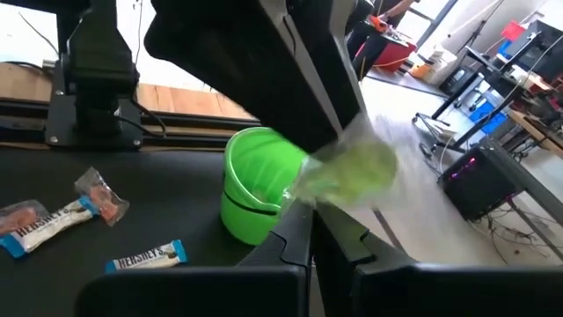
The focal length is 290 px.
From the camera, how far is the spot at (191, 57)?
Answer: It's 0.104m away.
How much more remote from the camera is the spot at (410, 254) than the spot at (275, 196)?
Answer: It's 1.420m farther away.
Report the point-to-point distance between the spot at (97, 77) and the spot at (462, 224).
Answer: I get 2.883m.
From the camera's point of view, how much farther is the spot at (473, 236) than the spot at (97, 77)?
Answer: My estimate is 2.086m.
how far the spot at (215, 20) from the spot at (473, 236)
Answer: It comes to 2.957m.
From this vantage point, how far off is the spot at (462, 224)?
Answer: The depth is 2.508m.
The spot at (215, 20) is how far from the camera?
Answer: The camera is 0.099m from the spot at (215, 20).
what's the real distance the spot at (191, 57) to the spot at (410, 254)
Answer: Just about 2.142m.
